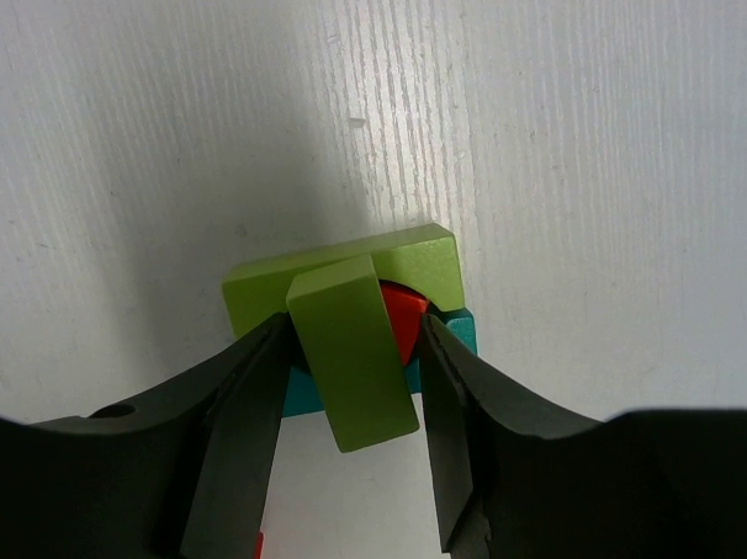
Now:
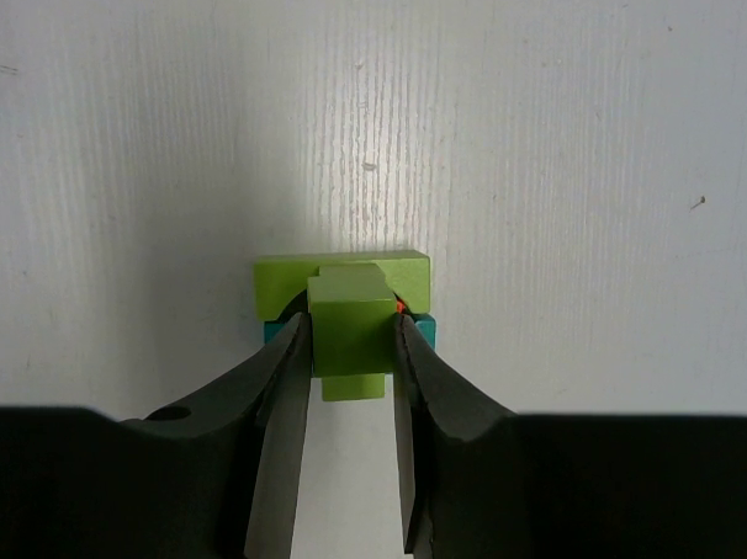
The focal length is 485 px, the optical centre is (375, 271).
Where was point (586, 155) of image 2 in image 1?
[654, 54]
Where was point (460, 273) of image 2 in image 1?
[498, 244]
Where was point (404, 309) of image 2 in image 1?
[429, 307]
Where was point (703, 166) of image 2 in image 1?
out of view
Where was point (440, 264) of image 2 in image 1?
[471, 236]
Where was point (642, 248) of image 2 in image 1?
[745, 170]
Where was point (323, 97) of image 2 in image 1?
[278, 38]
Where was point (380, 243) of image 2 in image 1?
[387, 221]
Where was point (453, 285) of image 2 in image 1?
[491, 259]
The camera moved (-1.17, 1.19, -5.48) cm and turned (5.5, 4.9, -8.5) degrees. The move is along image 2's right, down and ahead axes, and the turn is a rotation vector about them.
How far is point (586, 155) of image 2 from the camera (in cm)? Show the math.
In image 1: (654, 54)
Lens distortion: small
Without the rotation = (654, 54) rotated by (-5.5, -4.9, 8.5) degrees = (617, 153)
Shift in x = 617 - 586 = 31 px
Pixels from centre = 617 - 375 = 242 px
Depth = (focal length * move right - pixels from centre * move ahead) / shift = (485 * (-1.17) - 242 * (-5.48)) / 31 = (-567.45 - (-1326.16)) / 31 = 758.71 / 31 = 24.5 cm
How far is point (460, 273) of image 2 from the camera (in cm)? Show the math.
In image 1: (498, 244)
Lens distortion: small
Without the rotation = (498, 244) rotated by (-5.5, -4.9, 8.5) degrees = (454, 306)
Shift in y = 306 - 273 = 33 px
Pixels from centre = 306 - 271 = 35 px
Depth = (focal length * move down - pixels from centre * move ahead) / shift = (485 * 1.19 - 35 * (-5.48)) / 33 = (577.15 - (-191.8)) / 33 = 768.95 / 33 = 23.3 cm
